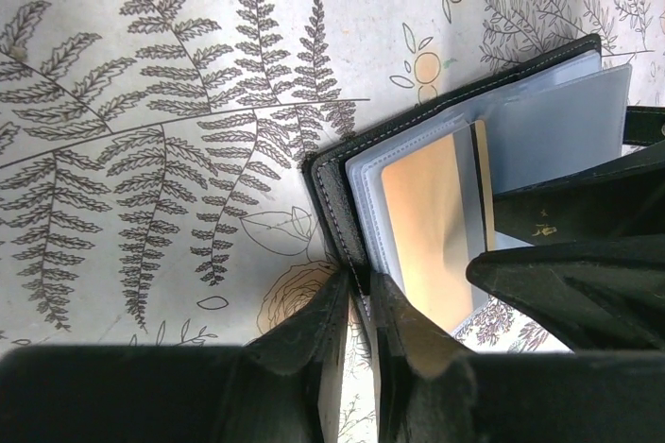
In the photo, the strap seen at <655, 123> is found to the right of the gripper.
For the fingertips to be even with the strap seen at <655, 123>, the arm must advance 3.5 inches.
